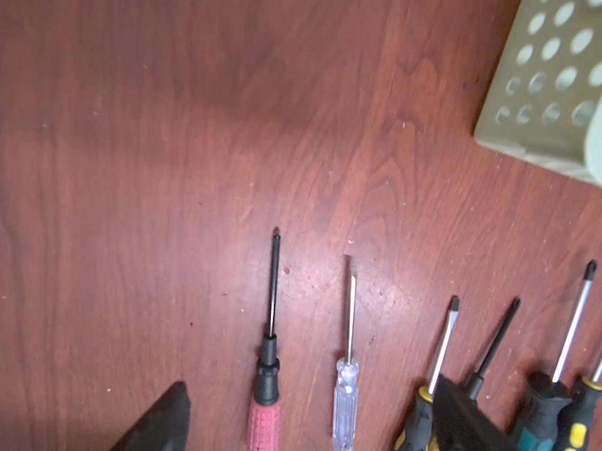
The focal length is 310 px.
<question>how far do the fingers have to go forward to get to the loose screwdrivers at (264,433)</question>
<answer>The axial distance from the jaws to the loose screwdrivers at (264,433) is 62 millimetres.</answer>
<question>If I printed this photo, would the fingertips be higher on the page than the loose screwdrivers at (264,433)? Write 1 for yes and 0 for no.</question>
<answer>1.</answer>
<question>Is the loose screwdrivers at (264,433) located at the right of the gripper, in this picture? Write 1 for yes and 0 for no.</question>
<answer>0</answer>
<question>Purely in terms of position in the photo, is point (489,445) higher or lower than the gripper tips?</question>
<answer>Point (489,445) is lower in the photo.</answer>
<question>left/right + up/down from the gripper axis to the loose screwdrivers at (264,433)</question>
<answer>Aligning the claw with the loose screwdrivers at (264,433) in the gripper's own frame takes 34 millimetres left and 133 millimetres down.</answer>
